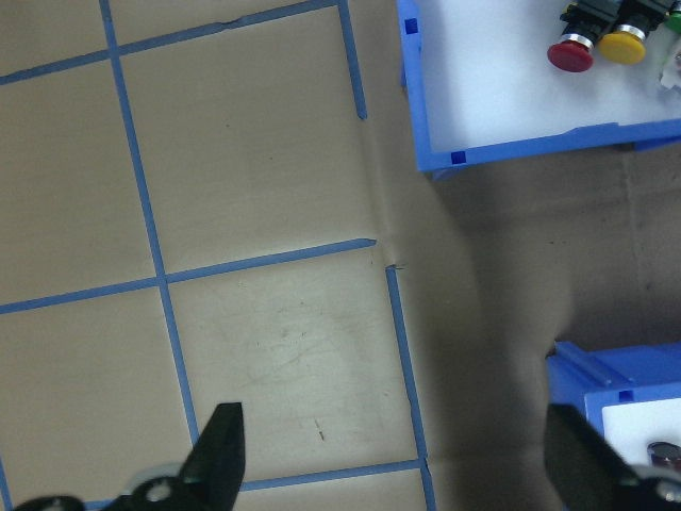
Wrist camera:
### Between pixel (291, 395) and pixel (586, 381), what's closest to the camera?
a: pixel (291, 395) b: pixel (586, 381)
b

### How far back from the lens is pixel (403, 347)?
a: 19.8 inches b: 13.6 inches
a

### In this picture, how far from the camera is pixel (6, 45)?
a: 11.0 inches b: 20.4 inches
b

